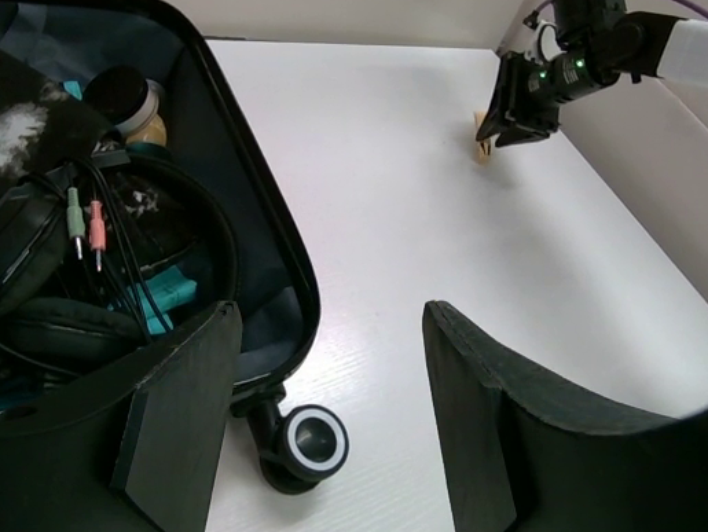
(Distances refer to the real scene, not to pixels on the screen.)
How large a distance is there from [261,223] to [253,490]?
0.664ft

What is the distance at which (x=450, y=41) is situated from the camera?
948 millimetres

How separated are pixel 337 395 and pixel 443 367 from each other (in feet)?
1.206

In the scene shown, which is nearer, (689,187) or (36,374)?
(36,374)

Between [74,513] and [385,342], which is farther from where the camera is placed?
[385,342]

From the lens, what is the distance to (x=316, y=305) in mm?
383

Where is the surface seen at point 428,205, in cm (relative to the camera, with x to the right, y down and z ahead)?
(9.2, -7.6, 67.2)

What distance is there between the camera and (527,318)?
622 mm

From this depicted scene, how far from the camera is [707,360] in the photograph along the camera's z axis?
69.9cm

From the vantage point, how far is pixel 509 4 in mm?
945

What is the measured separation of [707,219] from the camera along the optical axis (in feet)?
2.586

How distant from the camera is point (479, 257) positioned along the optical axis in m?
0.651

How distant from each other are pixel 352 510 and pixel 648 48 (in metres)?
0.507

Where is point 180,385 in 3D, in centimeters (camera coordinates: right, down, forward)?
(-3.3, 2.2, 10.1)

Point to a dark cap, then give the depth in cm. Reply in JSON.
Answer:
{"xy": [127, 99], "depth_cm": 47.8}

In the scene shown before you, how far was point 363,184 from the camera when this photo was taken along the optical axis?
64.9 centimetres

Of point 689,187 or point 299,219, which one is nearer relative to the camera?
point 299,219

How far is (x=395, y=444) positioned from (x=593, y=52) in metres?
0.453
